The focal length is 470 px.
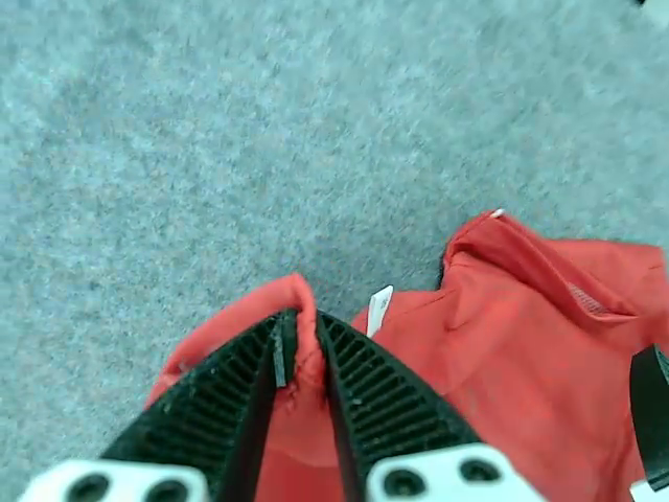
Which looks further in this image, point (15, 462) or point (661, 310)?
point (661, 310)

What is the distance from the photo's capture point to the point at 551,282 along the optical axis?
0.776 ft

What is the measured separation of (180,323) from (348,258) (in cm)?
8.8

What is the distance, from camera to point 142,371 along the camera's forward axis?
0.727 ft

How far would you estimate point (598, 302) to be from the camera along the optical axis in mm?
244

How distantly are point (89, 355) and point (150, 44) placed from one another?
142 millimetres

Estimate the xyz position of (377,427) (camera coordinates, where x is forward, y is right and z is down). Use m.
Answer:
(0.088, 0.010, 0.034)

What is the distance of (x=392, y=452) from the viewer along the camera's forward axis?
81mm

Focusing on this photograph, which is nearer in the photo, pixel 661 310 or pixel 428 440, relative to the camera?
pixel 428 440

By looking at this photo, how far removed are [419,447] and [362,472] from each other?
0.037 ft

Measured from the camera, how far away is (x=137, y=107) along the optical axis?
8.38 inches

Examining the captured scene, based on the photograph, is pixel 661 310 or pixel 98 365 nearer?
pixel 98 365

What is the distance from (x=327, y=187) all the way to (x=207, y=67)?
0.258ft

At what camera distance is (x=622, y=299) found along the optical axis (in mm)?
245

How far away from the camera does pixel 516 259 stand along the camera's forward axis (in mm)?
234

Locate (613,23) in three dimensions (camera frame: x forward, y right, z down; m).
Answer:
(0.267, 0.164, -0.125)

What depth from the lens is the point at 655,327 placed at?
0.25 m
